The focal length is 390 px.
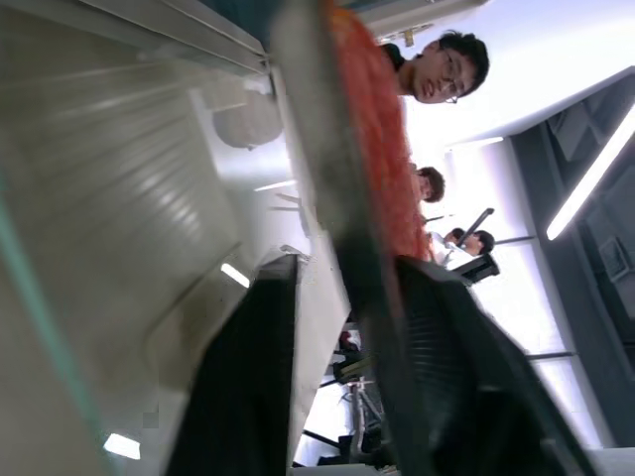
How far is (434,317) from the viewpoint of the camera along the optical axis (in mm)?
71

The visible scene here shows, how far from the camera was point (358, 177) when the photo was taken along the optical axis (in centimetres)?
7.5

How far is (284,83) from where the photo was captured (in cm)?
7.1
